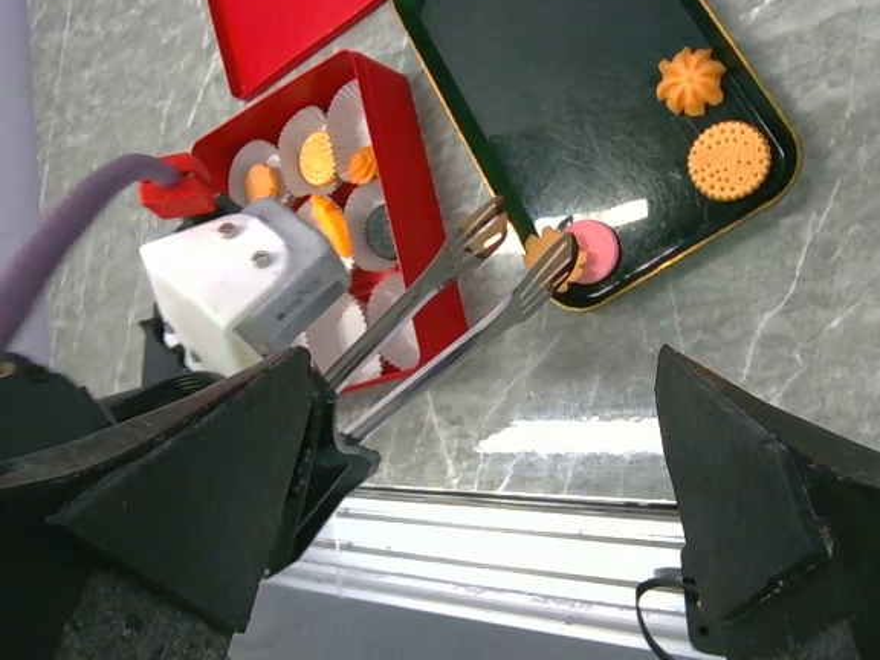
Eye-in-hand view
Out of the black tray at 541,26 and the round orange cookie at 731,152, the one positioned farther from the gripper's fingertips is the black tray.
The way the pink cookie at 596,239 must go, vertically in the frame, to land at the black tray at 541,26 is up.
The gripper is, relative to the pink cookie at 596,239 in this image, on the left.
